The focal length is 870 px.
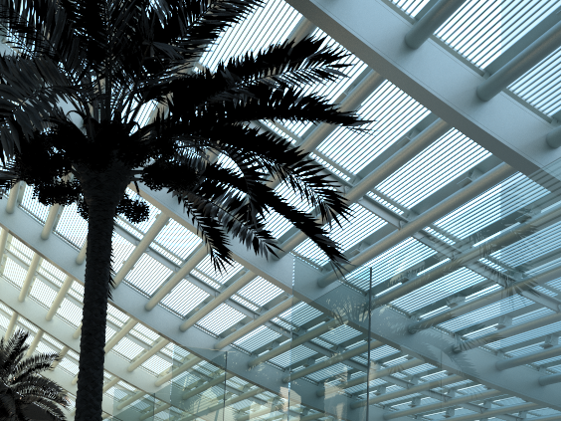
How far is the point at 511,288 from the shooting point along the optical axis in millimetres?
4038

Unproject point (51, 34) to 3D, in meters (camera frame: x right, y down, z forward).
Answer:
(-1.96, -1.47, 7.79)

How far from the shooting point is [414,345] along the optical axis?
4743mm

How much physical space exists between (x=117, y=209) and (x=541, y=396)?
6359 mm

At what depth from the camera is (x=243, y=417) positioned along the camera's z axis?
7172 millimetres

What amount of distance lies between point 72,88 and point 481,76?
4865 mm

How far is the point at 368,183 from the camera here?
39.6 ft

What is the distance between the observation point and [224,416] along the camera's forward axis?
25.1 ft

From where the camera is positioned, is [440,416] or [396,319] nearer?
[440,416]

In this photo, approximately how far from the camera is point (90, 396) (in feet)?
25.5

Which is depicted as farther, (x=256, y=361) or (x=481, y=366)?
(x=256, y=361)

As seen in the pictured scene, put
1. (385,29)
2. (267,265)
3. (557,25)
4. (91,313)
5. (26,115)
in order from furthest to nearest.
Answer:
(267,265)
(385,29)
(557,25)
(91,313)
(26,115)

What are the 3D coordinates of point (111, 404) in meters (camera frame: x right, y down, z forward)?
(-6.23, 7.06, 31.20)

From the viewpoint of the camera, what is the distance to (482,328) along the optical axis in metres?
4.18

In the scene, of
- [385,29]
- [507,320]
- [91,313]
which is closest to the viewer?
[507,320]

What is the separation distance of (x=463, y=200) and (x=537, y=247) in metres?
7.69

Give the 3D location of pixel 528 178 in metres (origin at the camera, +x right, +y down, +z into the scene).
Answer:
(1.11, -0.13, 4.10)

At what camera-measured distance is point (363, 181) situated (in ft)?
39.9

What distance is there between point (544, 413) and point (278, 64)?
16.3 feet

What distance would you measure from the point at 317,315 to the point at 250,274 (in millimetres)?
10993

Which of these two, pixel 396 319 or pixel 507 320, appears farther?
pixel 396 319

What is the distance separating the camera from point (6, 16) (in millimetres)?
8145

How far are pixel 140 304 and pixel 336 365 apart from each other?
1569 cm
